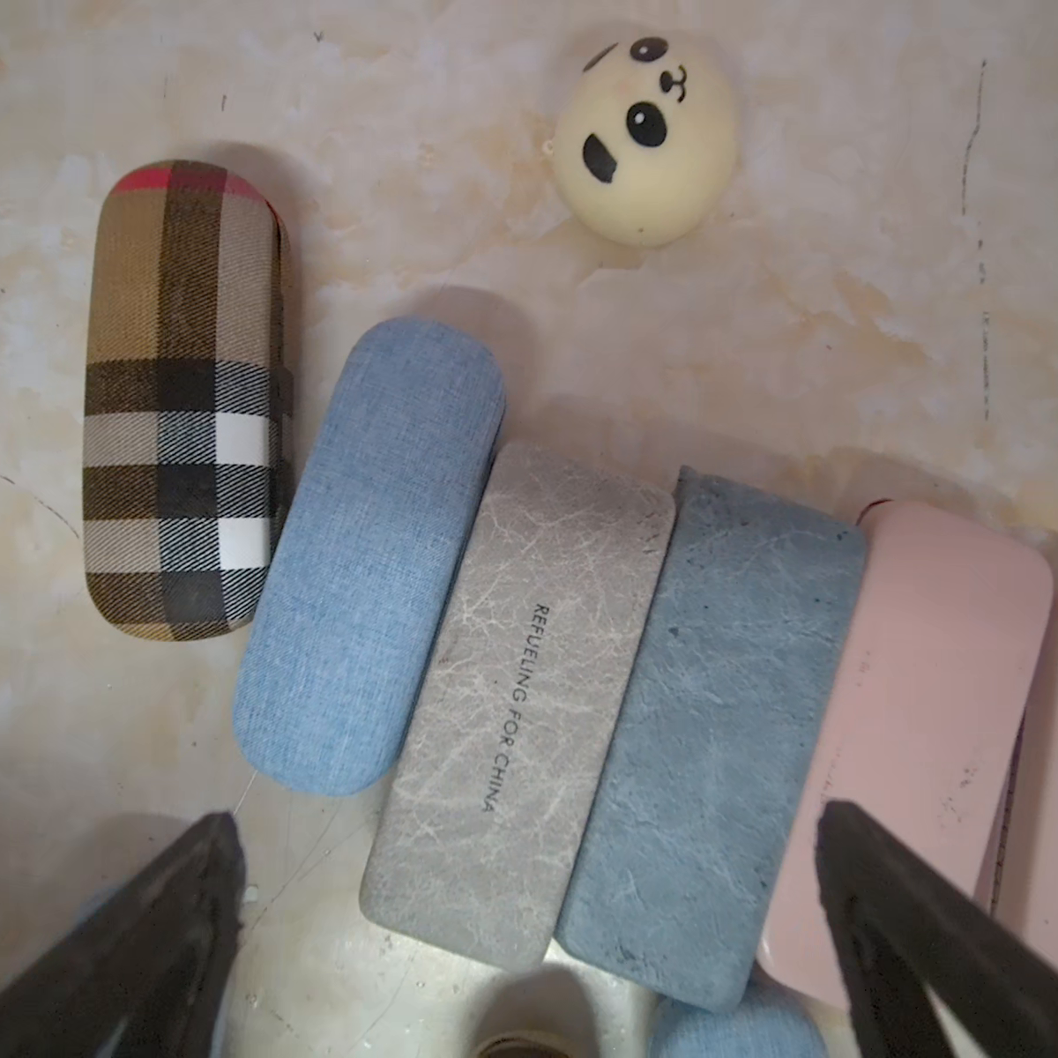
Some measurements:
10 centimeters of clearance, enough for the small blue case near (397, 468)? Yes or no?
Yes.
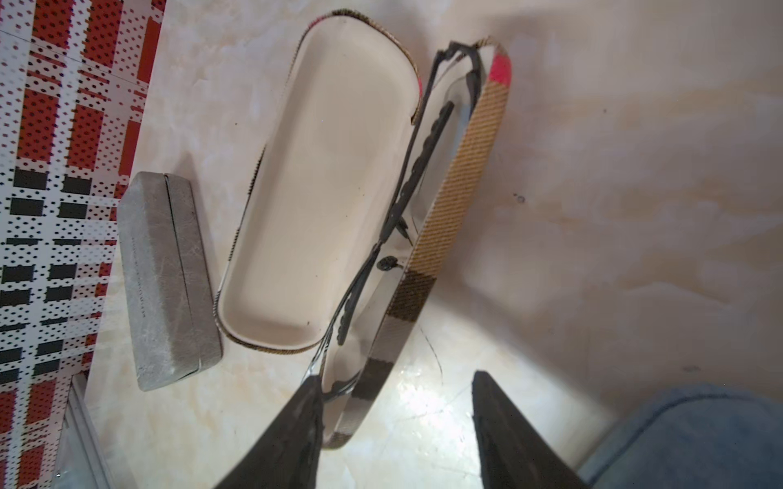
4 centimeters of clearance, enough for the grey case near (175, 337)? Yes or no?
No.
